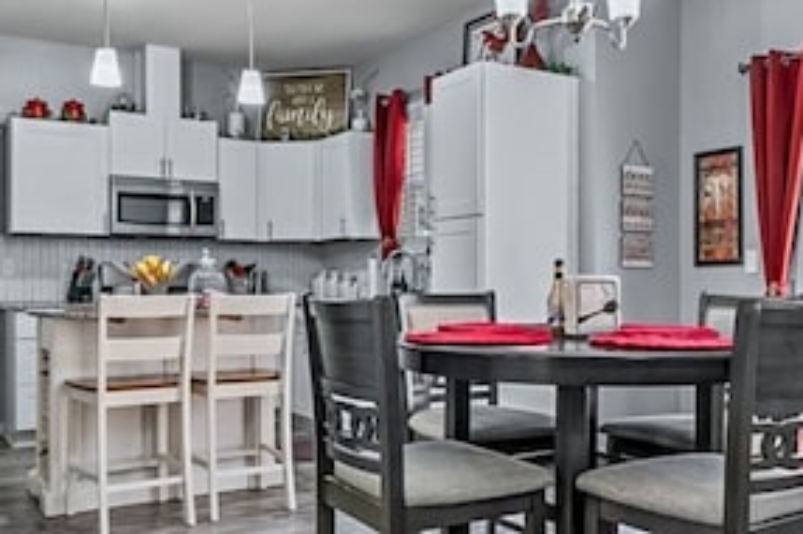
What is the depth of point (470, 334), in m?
2.398
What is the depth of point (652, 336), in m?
2.242
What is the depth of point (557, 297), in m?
2.451
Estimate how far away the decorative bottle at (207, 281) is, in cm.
555.9
